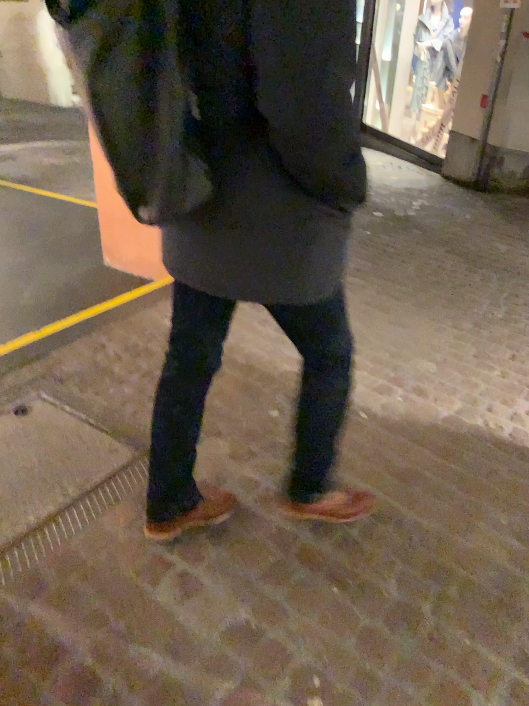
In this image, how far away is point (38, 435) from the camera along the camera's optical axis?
2.02 meters

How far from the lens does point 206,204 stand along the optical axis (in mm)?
1110

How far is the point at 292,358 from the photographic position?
2305 millimetres

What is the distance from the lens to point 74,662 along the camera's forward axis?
4.31 ft

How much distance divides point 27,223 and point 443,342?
3164 mm

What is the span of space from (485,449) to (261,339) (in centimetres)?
100

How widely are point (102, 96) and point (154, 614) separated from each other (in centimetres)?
117

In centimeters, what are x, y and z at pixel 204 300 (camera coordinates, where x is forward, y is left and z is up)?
(138, 14, 11)

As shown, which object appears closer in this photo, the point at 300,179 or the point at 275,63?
the point at 275,63

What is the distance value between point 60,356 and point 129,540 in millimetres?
1111

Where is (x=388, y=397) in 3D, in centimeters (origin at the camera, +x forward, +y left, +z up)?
(241, -52, -21)

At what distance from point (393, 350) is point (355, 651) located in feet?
5.31

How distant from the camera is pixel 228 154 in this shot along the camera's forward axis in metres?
1.06

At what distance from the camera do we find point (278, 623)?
4.72 ft

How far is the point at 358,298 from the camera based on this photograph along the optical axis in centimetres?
333

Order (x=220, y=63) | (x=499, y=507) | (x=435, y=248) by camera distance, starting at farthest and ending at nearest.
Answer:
(x=435, y=248) → (x=499, y=507) → (x=220, y=63)

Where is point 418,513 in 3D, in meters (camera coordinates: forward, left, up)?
(1.83, -0.49, -0.53)

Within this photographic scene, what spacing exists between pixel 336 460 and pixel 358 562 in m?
0.44

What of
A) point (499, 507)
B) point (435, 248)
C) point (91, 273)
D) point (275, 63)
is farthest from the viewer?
point (435, 248)

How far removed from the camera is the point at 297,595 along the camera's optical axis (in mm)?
1517

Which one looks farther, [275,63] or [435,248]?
[435,248]

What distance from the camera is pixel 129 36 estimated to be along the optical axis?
935 millimetres
